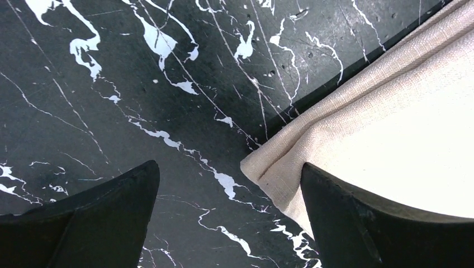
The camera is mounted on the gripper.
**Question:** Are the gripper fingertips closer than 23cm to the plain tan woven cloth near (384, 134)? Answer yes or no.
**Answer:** Yes

